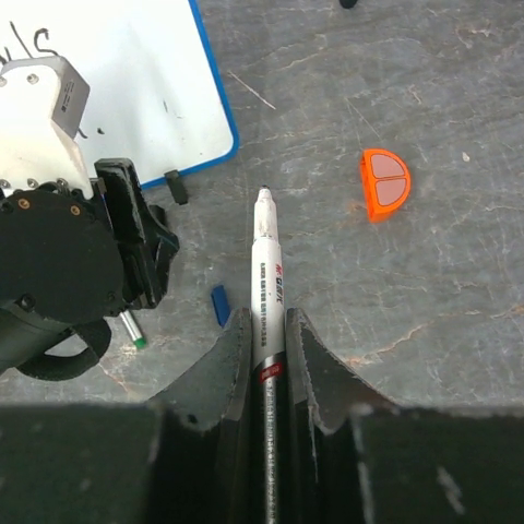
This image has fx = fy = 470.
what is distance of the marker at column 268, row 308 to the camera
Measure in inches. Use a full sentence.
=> From where the picture was taken, the marker at column 268, row 308 is about 5.2 in away.
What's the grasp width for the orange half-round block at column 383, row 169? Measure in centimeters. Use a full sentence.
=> The breadth of the orange half-round block at column 383, row 169 is about 4.3 cm.
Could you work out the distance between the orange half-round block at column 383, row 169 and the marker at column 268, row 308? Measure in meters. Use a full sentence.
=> The orange half-round block at column 383, row 169 and the marker at column 268, row 308 sit about 0.337 m from each other.
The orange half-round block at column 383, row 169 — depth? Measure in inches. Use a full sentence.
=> The orange half-round block at column 383, row 169 appears at a camera distance of 17.3 in.
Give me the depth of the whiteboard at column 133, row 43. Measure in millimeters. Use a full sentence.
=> The whiteboard at column 133, row 43 sits 385 mm from the camera.
